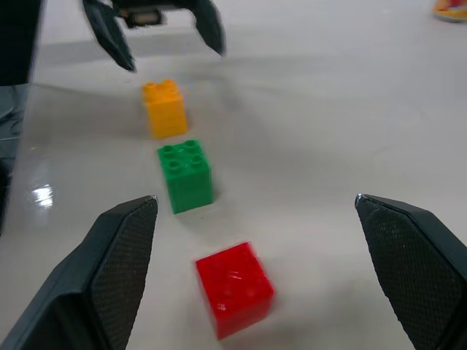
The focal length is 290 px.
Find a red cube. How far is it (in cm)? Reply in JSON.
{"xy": [238, 292], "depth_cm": 12.8}
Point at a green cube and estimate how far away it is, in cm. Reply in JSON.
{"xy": [184, 160], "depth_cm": 18.6}
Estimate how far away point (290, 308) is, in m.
0.146
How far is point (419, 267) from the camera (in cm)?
6.9
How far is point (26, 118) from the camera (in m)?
0.275
